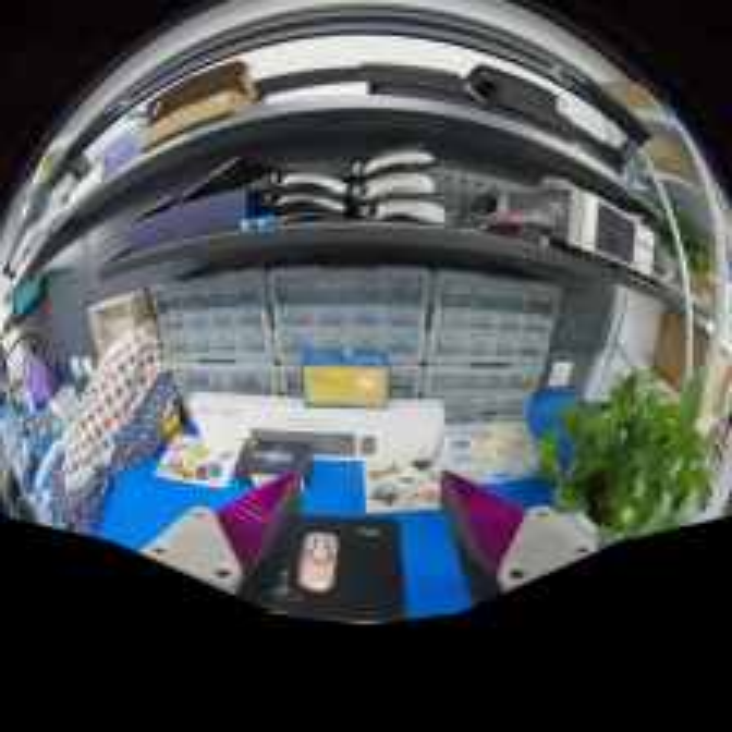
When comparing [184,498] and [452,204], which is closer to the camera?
[184,498]

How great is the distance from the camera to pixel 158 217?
1.127 feet

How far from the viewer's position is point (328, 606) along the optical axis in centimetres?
30.8

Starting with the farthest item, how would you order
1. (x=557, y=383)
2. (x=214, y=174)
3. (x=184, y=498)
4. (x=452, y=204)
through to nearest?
(x=557, y=383)
(x=452, y=204)
(x=184, y=498)
(x=214, y=174)

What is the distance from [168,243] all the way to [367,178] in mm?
353

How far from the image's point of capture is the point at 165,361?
0.607m

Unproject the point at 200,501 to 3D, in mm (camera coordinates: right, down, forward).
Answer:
(-339, 279, 461)

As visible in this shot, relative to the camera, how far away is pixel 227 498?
1.580 feet

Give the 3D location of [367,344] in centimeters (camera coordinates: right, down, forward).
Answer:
(0.2, -3.9, 54.5)

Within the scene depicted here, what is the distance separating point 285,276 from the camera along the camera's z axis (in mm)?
471

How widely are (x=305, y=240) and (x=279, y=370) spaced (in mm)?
314

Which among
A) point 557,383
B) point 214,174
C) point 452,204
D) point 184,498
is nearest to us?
point 214,174

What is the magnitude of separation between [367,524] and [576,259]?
1.827ft

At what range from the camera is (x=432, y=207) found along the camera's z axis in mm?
372

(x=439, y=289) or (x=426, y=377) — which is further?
(x=426, y=377)

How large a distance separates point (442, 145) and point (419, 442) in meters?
0.656

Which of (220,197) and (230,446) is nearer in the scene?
(220,197)

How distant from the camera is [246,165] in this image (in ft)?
1.155

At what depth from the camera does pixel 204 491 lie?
48.6 cm

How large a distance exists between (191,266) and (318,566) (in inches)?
29.11

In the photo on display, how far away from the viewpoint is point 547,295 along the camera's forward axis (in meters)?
0.485

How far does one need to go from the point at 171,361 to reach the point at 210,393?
13.5 centimetres

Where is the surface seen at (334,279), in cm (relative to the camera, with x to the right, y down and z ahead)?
(-5.5, -14.8, 47.7)
